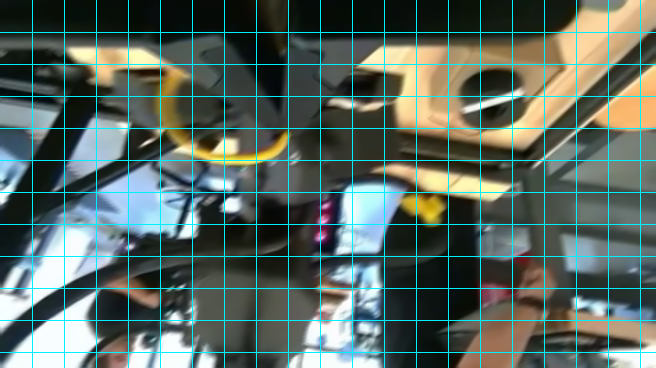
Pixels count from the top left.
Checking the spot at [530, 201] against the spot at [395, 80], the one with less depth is the spot at [395, 80].
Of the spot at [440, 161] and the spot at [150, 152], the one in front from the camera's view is the spot at [150, 152].
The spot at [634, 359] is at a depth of 105.8 centimeters.
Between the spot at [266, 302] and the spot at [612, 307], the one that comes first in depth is the spot at [266, 302].
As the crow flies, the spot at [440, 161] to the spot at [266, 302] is 52.2 centimeters.
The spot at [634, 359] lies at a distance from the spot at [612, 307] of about 73.4 centimeters.
